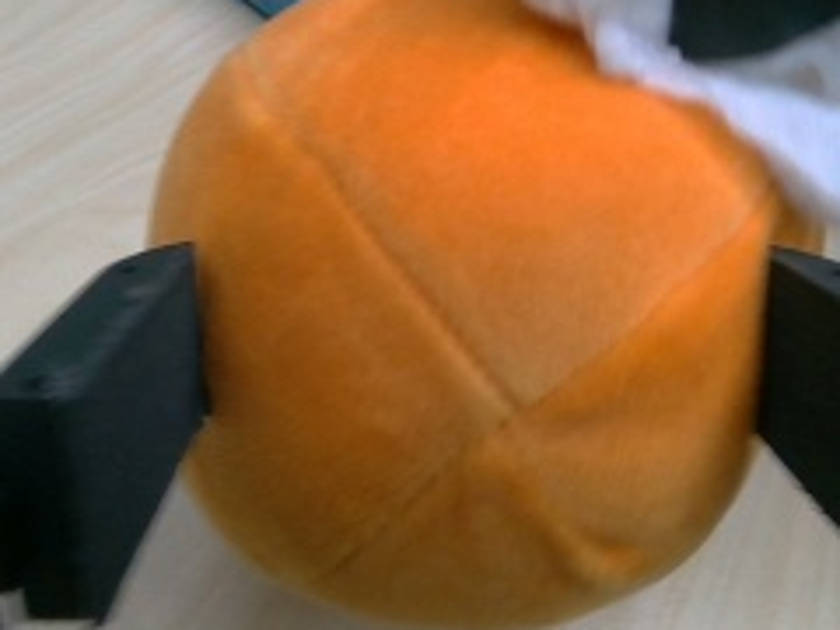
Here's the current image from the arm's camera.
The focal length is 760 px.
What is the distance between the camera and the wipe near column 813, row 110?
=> Its depth is about 9.7 centimetres.
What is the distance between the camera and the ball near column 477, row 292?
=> Its depth is about 7.6 centimetres.
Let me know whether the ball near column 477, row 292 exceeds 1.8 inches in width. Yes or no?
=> Yes.
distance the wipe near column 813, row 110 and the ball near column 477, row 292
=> About 5.4 centimetres, straight-line.
